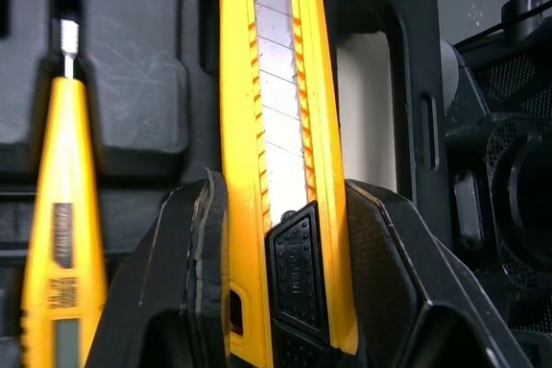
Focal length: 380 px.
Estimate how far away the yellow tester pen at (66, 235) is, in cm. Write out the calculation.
Physical size ≈ 1.5 cm
Opposite edges: (32, 231), (99, 239)
Apparent size = √((99 - 32)² + (239 - 231)²) = 67 px
Distance = focal length × physical size / apparent size = 380 × 1.5 / 67 = 8.5 cm
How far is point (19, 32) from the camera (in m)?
0.088
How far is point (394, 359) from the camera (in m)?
0.066
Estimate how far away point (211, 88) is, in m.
0.103
